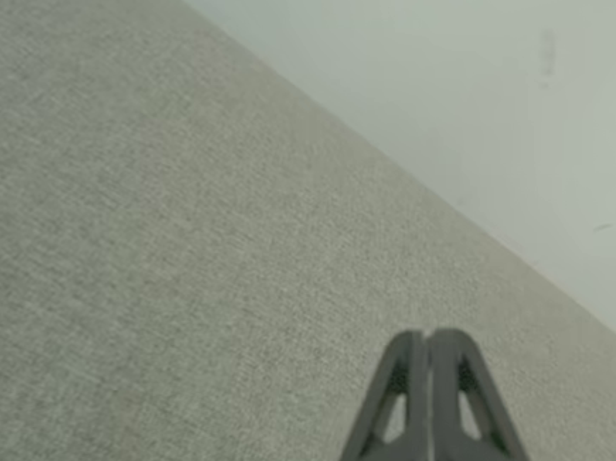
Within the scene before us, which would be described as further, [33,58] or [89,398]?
[33,58]

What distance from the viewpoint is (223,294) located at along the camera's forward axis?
23.2 centimetres

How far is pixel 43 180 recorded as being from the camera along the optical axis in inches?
8.85

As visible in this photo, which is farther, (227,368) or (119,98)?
(119,98)

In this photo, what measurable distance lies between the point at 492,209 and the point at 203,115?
0.39m

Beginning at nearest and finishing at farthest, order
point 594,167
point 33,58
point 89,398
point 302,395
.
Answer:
point 89,398 < point 302,395 < point 33,58 < point 594,167

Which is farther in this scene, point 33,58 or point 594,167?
point 594,167

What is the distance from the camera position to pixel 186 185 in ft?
0.86

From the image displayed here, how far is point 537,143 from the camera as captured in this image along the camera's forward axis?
23.07 inches

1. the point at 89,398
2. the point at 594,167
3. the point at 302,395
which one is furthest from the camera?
the point at 594,167

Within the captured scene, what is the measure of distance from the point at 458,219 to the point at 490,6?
0.750 feet

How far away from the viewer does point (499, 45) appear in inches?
21.52

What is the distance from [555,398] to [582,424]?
0.057ft

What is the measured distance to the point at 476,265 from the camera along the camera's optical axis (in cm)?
35.7

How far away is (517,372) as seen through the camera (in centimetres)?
29.7

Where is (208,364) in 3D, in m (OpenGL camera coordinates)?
(-0.029, -0.040, -0.210)

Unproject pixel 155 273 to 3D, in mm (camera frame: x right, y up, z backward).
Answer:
(-46, -14, -223)

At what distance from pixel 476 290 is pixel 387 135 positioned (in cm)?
29.2

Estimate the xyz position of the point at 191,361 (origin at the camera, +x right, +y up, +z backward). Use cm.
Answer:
(-3.3, -3.8, -20.8)

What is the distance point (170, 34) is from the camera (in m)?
0.34

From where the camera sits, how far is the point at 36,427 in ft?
0.56

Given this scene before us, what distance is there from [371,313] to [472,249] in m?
0.12

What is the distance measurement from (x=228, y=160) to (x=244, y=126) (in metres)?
0.03
